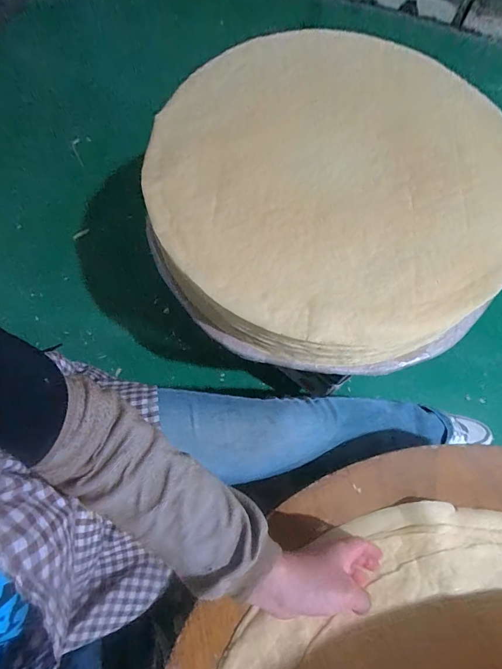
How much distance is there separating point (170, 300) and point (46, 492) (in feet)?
2.115

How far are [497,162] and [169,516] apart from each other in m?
0.644

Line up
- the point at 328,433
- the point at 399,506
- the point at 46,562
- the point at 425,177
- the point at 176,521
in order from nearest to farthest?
1. the point at 46,562
2. the point at 176,521
3. the point at 399,506
4. the point at 328,433
5. the point at 425,177

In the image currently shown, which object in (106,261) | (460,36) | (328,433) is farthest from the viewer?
(460,36)

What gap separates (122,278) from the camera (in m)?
0.935

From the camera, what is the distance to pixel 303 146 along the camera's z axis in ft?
1.870

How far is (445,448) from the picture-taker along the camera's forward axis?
1.514 feet

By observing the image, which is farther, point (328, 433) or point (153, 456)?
point (328, 433)

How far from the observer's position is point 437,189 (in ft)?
1.827

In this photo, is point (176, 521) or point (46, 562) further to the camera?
point (176, 521)

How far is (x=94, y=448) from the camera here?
0.916ft

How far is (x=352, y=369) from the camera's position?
538 mm

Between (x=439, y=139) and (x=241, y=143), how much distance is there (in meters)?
0.292

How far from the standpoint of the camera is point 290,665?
33.9 centimetres

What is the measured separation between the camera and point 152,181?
1.733 feet

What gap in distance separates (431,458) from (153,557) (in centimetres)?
39.0

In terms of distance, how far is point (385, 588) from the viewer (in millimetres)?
372

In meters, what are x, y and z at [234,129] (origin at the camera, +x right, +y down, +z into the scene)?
(-0.028, -0.287, 0.565)

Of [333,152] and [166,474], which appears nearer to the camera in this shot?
[166,474]

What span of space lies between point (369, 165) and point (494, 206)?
17.8 cm

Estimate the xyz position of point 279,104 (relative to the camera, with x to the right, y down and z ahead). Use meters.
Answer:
(0.038, -0.337, 0.601)

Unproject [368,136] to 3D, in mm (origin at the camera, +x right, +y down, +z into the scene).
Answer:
(169, -283, 593)

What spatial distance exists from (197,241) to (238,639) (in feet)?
1.585
